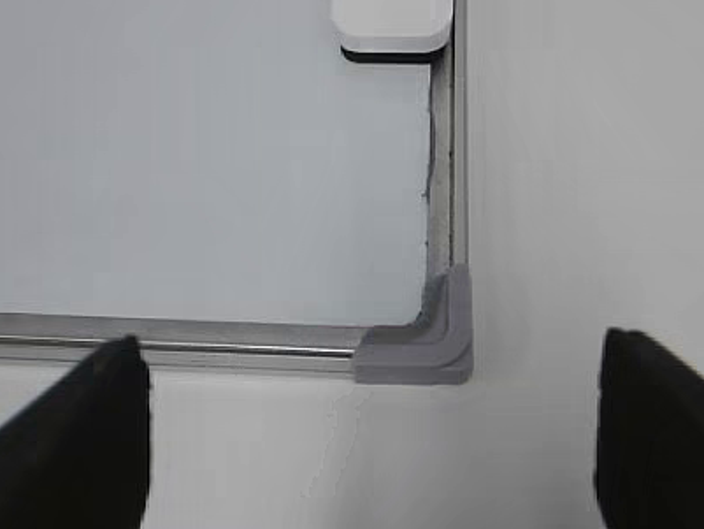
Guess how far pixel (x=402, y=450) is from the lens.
0.333 meters.

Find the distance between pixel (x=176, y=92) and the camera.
0.429 meters.

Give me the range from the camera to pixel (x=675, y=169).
0.394 meters.

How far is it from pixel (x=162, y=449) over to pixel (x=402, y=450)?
0.092 meters.

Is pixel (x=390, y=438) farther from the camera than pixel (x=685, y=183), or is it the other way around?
Pixel (x=685, y=183).

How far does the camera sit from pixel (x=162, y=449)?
0.338 meters.

